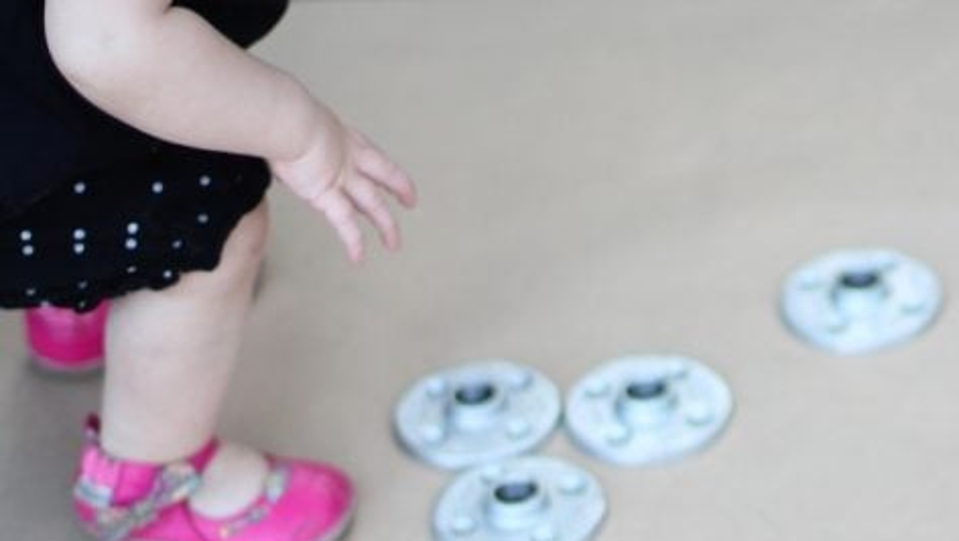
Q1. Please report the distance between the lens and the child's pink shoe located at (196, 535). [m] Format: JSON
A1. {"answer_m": 1.71}

